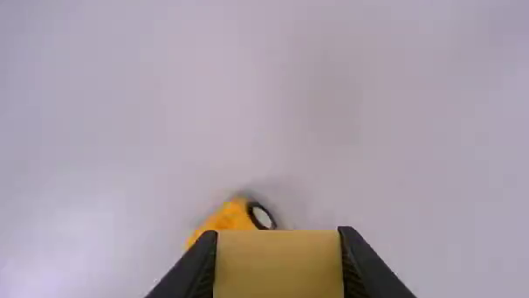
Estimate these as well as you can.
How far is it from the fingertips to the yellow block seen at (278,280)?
1.3 cm

